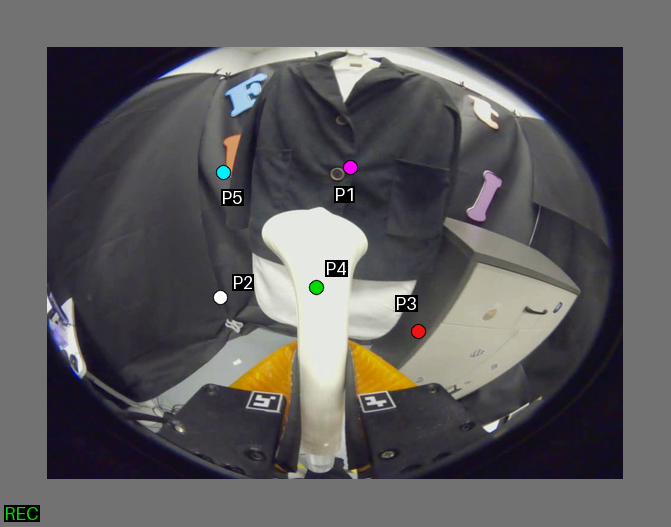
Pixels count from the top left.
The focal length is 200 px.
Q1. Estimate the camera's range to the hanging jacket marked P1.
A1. Somewhere near 0.268 m.

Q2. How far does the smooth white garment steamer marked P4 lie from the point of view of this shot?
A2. 0.120 m or so.

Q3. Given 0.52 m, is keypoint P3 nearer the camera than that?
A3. yes

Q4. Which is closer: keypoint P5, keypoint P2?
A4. Keypoint P5 sits closer.

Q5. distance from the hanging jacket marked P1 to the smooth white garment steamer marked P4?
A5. Estimated: 0.240 m.

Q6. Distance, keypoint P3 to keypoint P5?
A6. Approximately 1.036 m.

